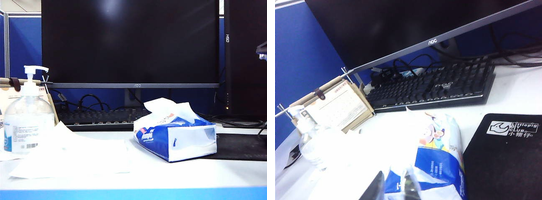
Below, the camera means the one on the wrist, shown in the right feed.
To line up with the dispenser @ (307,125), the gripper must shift left.
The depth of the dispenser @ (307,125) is 41 centimeters.
